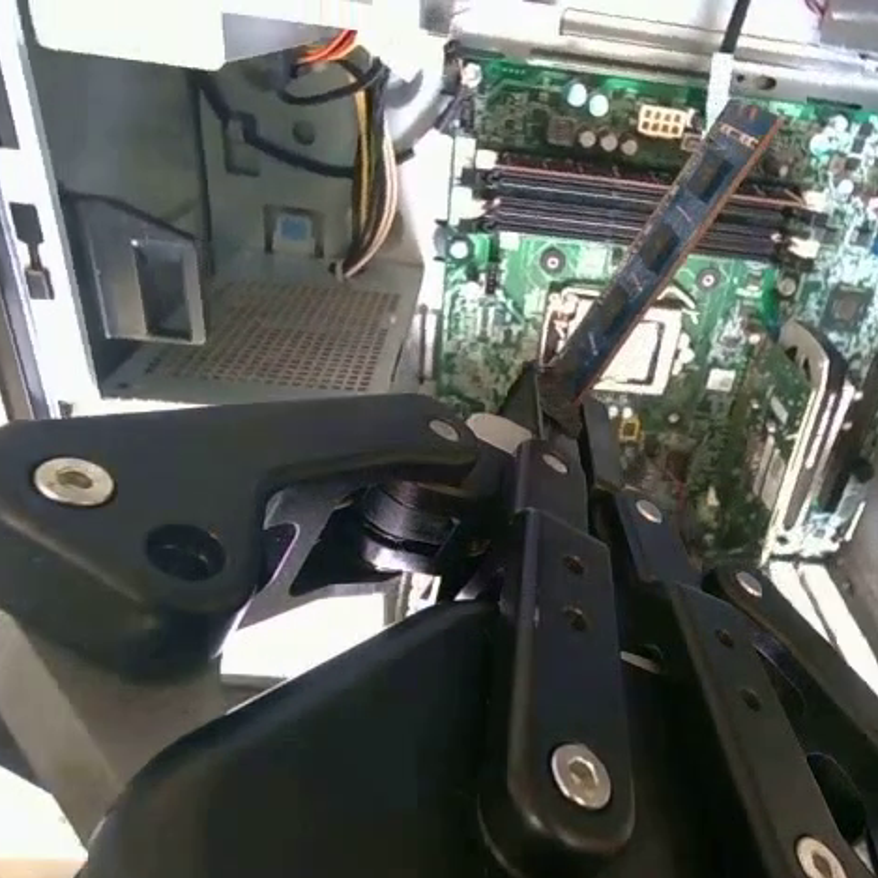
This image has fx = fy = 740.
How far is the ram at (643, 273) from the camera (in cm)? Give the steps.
True size ≈ 6.8 cm
Opposite edges: (550, 408), (758, 108)
Size in pixels = sqrt((758 - 550)^2 + (408 - 108)^2) = 365 px
Distance = focal length * true size / size in pixels = 740 * 6.8 / 365 = 13.8 cm
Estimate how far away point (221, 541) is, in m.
0.070
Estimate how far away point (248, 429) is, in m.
0.087
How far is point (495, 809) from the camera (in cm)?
6.0
